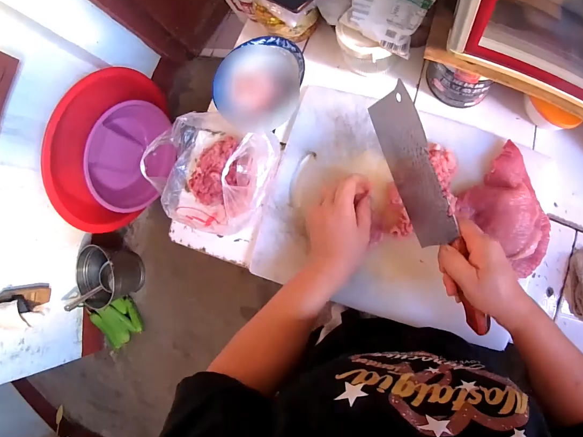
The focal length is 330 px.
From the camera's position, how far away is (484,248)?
28.6 cm

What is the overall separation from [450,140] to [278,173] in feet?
0.842

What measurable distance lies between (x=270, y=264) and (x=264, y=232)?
1.85 inches

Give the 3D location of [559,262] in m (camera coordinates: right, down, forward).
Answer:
(0.402, 0.062, 0.375)

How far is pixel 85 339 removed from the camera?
1.603 metres

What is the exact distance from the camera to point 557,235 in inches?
14.93

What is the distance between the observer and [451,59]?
0.310m

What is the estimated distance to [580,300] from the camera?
355mm

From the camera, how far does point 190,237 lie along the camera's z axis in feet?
1.754

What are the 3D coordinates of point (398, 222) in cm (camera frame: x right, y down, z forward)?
(14.0, 0.4, 41.9)

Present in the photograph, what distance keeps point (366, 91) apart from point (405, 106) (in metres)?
0.155

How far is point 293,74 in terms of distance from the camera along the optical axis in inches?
18.64

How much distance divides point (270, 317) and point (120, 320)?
1.485 metres

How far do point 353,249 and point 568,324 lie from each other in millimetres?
379

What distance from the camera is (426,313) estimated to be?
1.305 ft

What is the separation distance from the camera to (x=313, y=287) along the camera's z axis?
0.384 m

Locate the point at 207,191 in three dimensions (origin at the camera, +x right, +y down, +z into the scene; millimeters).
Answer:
(-130, -41, 498)

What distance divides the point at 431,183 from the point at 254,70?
32.6 centimetres
